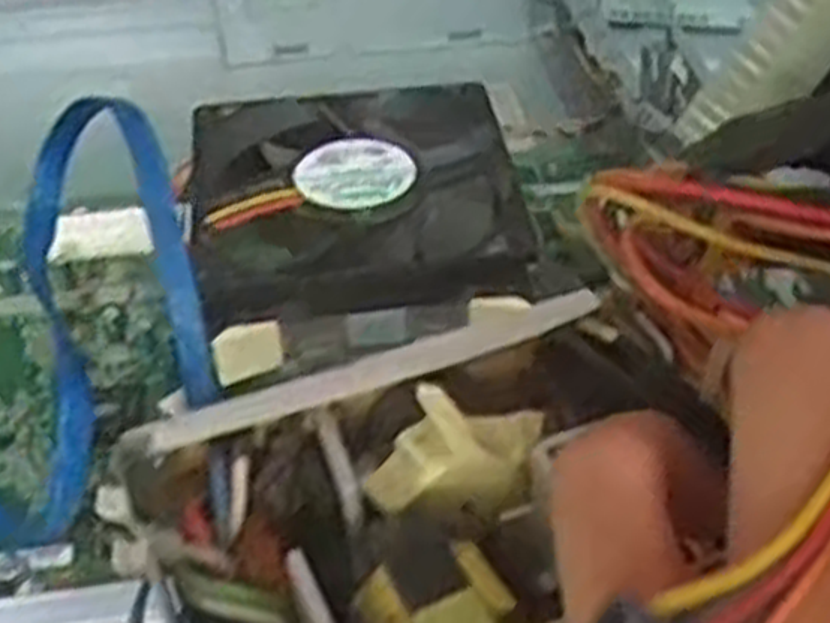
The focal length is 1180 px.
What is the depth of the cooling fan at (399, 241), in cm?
34.6
